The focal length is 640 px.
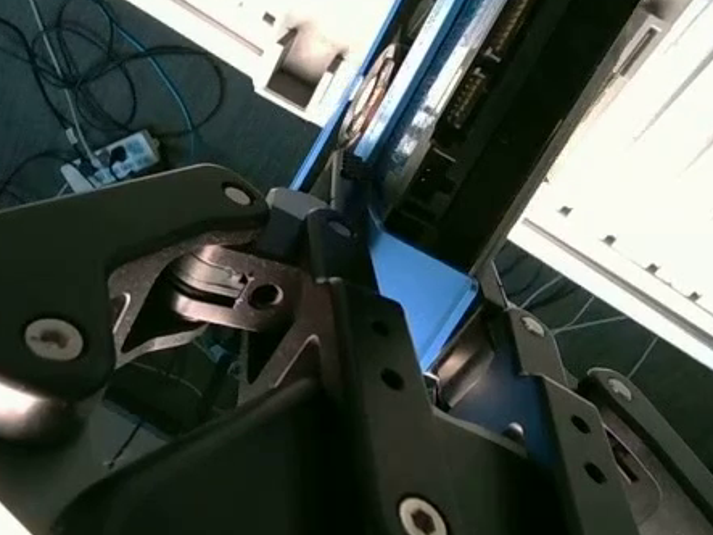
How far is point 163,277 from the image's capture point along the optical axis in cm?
10.7

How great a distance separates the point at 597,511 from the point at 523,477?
11 mm

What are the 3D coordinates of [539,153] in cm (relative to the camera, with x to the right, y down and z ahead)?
(3.7, -2.3, 12.9)

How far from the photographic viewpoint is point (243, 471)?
7.0 centimetres

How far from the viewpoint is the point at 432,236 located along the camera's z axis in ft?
0.440

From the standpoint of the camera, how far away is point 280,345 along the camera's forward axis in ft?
0.349

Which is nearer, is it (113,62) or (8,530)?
(8,530)

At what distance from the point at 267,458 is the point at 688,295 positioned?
0.474m

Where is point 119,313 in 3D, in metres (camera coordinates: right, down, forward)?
(-0.035, 0.007, 0.094)

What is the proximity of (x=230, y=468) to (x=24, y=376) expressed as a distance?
23 millimetres

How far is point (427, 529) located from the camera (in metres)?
0.068

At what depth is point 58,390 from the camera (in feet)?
0.211

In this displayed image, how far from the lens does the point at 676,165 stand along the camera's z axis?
42.1 centimetres

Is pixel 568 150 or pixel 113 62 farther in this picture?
pixel 113 62

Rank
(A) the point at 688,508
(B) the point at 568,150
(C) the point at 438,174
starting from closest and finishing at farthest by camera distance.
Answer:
(A) the point at 688,508, (C) the point at 438,174, (B) the point at 568,150

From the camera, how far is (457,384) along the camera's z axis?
0.131 meters

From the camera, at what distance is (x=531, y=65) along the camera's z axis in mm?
125

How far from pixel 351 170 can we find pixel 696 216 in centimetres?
36.3

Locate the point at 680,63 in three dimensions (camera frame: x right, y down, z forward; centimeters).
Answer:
(19.6, -12.4, 38.9)

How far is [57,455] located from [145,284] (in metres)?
0.033

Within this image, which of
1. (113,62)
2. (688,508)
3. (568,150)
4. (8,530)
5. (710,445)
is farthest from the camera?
(710,445)

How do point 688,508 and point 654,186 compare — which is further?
point 654,186

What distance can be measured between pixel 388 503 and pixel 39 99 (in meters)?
1.444
